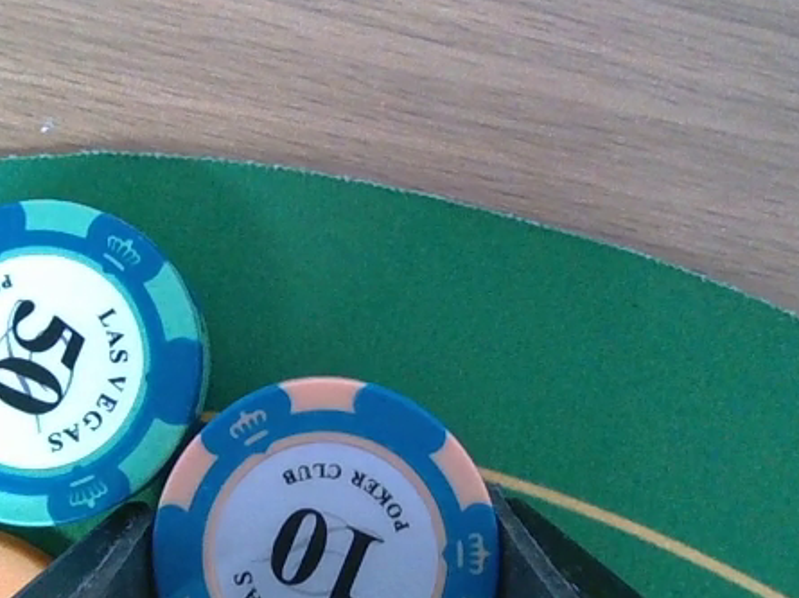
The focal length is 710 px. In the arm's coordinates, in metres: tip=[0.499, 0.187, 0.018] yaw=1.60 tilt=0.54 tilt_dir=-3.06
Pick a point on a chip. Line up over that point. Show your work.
Chip: pixel (325, 552)
Spot straight below the gripper: (322, 540)
Gap right in the image ~ 0.000 m
Gap up in the image ~ 0.003 m
Image right, in the arm's axes = (cos(yaw), sin(yaw)) = (cos(1.60), sin(1.60)) = (-0.029, 1.000)
Image up, in the arm's axes = (-sin(yaw), cos(yaw)) = (-1.000, -0.029)
Move = gap right * image right + gap up * image up = 0.000 * (-0.029, 1.000) + 0.003 * (-1.000, -0.029) = (-0.003, 0.000) m
New position = tip + move = (0.499, 0.187) + (-0.003, 0.000) = (0.496, 0.187) m
Length of the move = sqrt((-0.003)**2 + 0.000**2) = 0.003 m
Lined up to begin with (within 0.02 m)? 0.003 < 0.02, so yes
